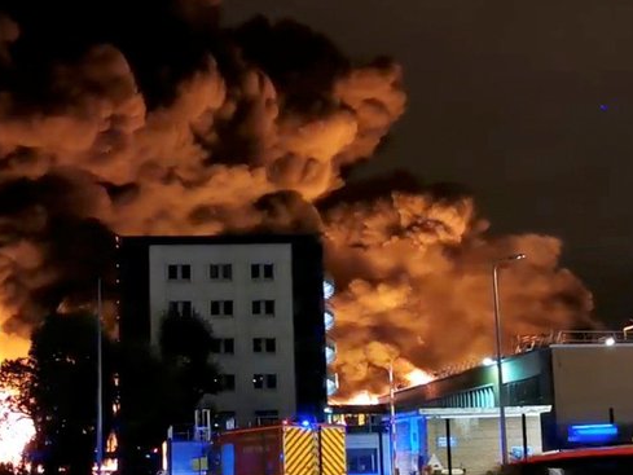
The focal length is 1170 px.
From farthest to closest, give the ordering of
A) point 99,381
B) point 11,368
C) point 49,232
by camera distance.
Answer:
point 49,232 → point 11,368 → point 99,381

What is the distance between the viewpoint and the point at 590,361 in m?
63.6

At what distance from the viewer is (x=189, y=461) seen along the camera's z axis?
52.3m

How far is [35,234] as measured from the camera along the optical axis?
6912 centimetres

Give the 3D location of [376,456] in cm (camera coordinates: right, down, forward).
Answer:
(243, 897, 4777)

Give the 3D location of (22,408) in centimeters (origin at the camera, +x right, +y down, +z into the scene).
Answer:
(-1477, 858, 5753)

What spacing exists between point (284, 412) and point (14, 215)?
23.0 m

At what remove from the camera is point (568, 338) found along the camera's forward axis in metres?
71.7

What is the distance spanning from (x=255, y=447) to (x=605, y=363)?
96.0 feet

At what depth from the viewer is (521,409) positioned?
51481mm

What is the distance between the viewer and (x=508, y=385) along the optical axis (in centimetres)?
6871

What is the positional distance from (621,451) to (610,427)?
39965mm

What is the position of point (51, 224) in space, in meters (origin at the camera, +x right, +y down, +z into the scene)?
(-16.47, -0.82, 71.56)

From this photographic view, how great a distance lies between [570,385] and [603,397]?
2035 millimetres

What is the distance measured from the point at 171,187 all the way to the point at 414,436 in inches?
1256

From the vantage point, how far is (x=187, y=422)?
6361 centimetres

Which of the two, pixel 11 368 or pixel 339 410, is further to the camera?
pixel 339 410

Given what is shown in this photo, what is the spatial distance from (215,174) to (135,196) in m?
5.59

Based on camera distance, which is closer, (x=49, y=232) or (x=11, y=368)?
(x=11, y=368)

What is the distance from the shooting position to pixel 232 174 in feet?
258

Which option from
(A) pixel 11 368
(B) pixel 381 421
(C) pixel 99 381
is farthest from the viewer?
(A) pixel 11 368

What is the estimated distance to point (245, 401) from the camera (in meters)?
79.3

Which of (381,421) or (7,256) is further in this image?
(7,256)
